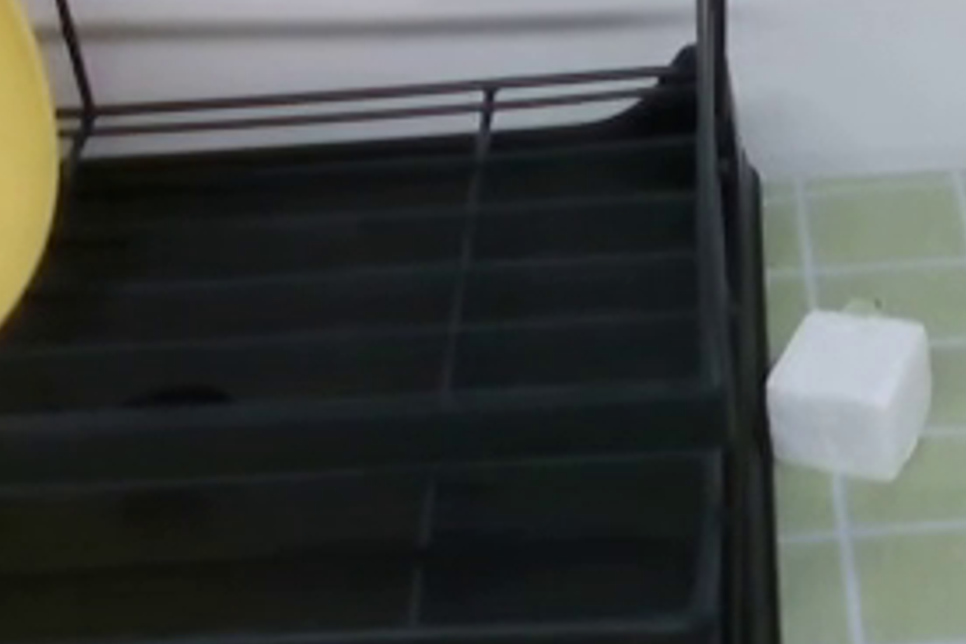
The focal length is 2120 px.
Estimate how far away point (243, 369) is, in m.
0.532
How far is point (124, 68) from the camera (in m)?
0.646
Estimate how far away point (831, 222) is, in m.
0.627
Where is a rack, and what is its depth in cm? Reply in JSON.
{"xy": [316, 572], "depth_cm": 48.3}
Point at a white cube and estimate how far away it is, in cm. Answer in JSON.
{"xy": [845, 390], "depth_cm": 51.7}
